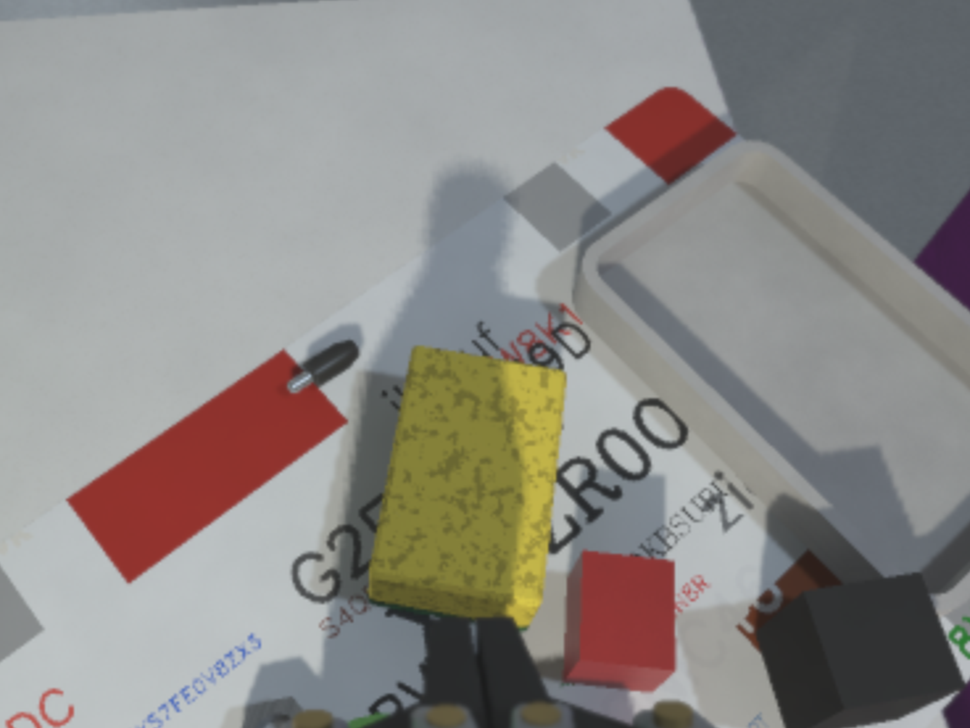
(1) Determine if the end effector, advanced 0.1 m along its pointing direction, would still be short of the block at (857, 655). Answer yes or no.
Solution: Yes
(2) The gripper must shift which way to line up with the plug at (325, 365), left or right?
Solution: left
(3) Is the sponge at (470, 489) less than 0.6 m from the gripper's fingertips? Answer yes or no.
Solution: Yes
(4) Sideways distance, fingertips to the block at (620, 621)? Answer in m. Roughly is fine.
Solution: right 0.07
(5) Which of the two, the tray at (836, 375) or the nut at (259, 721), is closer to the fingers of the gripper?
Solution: nut
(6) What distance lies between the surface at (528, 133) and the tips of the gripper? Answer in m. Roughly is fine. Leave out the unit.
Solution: 0.41
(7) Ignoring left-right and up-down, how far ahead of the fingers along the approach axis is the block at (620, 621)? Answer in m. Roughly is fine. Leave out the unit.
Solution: 0.22
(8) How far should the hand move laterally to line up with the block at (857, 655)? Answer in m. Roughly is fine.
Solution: right 0.14
